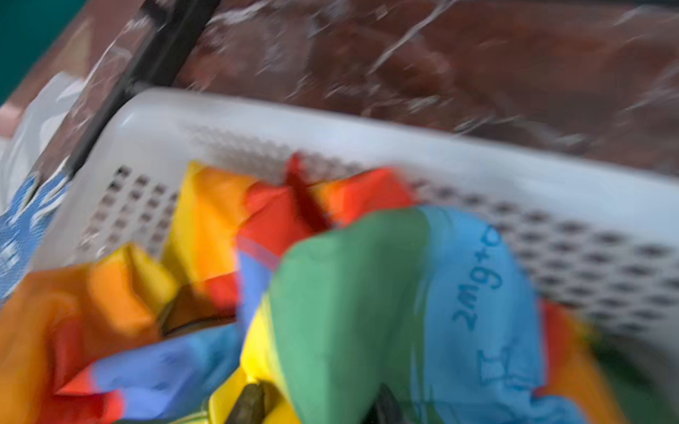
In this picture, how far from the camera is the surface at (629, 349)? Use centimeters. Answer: Roughly 16.9cm.
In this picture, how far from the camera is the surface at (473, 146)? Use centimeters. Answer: Roughly 13.0cm.
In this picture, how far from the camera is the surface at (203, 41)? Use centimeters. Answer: Roughly 39.6cm.
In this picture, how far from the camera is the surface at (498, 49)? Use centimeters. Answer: Roughly 25.5cm.
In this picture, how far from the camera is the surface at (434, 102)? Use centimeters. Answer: Roughly 26.2cm.
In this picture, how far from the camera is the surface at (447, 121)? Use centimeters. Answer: Roughly 25.4cm.
